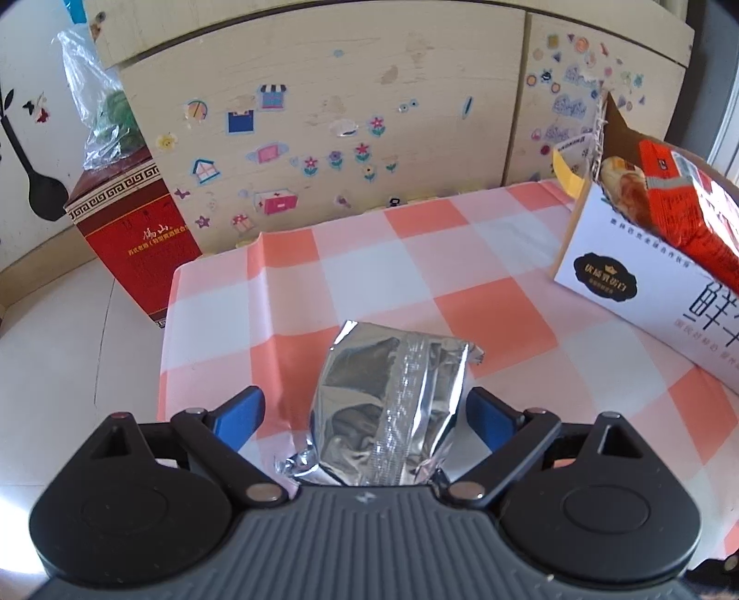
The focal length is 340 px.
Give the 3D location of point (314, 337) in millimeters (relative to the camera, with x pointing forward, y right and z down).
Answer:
(183, -27, 15)

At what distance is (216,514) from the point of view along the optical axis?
1.99 inches

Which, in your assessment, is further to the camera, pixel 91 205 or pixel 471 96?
pixel 91 205

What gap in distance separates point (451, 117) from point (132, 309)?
0.652 meters

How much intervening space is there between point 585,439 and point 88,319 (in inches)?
32.77

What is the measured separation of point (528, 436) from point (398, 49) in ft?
0.697

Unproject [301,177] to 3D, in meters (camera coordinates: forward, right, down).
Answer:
(0.225, -0.045, -0.092)

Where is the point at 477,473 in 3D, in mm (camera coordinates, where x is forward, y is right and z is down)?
(64, 24, 35)

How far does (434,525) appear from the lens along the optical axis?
0.170 ft

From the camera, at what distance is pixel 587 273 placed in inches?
6.60

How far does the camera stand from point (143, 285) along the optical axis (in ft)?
1.492

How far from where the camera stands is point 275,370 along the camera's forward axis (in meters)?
0.168

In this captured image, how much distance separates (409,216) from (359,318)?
99 millimetres

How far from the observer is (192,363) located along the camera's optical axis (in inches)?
7.10

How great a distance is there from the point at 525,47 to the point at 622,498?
0.268m

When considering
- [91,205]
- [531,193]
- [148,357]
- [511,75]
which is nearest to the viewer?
[511,75]

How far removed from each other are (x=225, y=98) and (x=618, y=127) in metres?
0.328

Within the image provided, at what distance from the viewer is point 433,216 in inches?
9.62

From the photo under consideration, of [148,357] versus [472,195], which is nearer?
[472,195]

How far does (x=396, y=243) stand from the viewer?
0.227 m

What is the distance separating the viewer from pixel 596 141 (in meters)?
0.130

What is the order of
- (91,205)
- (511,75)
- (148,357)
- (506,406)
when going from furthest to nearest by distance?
(148,357)
(91,205)
(511,75)
(506,406)

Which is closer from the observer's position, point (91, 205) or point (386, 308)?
point (386, 308)
